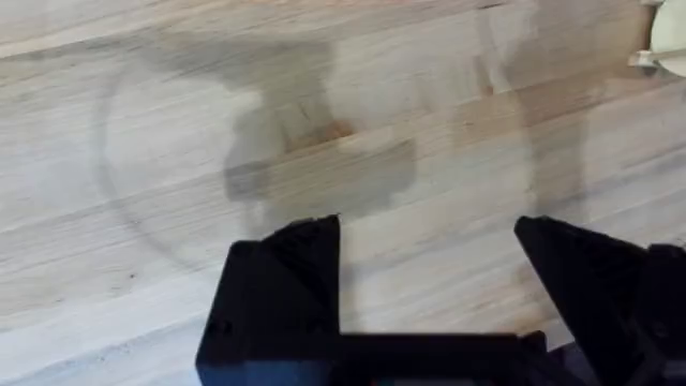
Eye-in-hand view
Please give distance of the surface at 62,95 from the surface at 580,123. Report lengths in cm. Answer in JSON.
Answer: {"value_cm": 54.0}
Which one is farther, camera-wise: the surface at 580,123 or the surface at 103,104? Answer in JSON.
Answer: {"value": "surface at 580,123"}
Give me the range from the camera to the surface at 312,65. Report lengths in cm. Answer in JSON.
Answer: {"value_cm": 37.8}
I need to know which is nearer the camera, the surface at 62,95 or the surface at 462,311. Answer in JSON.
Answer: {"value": "surface at 62,95"}
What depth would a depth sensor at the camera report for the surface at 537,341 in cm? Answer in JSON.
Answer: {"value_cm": 51.1}
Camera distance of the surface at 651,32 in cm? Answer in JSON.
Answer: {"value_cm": 45.0}
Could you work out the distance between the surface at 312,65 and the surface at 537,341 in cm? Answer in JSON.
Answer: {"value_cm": 44.6}
